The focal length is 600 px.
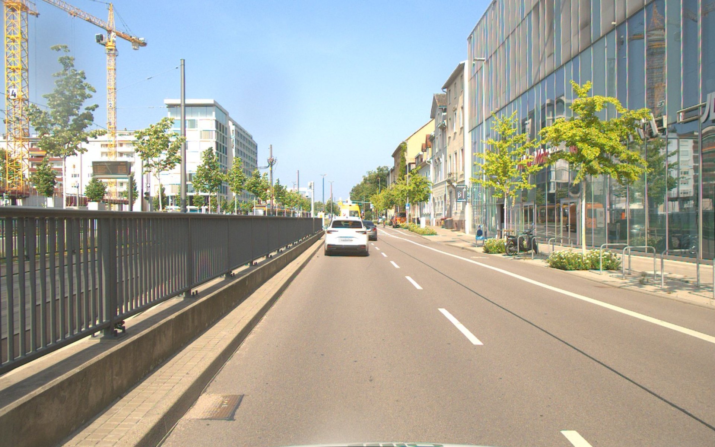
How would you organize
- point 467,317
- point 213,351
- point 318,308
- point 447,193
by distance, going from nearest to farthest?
point 213,351 < point 467,317 < point 318,308 < point 447,193

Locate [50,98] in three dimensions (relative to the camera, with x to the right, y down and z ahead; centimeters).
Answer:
(-998, -368, 1915)

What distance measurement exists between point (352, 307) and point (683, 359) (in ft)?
17.3

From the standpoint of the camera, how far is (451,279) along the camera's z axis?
15.5 metres

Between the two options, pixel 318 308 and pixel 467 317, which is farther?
pixel 318 308

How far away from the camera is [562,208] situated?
105 feet

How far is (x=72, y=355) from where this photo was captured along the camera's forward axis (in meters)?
4.23

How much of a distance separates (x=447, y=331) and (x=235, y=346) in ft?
9.61

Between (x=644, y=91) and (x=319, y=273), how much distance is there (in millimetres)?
14835

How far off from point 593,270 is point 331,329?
496 inches

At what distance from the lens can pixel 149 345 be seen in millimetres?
5162

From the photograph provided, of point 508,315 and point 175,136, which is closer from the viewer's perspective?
point 508,315

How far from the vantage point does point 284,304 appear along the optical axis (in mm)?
10627

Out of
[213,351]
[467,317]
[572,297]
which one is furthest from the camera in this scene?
[572,297]

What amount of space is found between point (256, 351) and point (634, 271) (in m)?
14.4

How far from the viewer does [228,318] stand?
8.19 meters

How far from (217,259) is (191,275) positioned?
1.62 meters

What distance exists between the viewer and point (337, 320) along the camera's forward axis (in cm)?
906

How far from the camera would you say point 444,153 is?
6979 cm

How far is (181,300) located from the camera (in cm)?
711

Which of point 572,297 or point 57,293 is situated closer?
point 57,293

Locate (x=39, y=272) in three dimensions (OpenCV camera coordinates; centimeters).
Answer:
(-203, 31, 376)

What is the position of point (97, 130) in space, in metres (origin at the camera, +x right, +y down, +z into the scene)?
(-8.76, -2.80, 19.78)
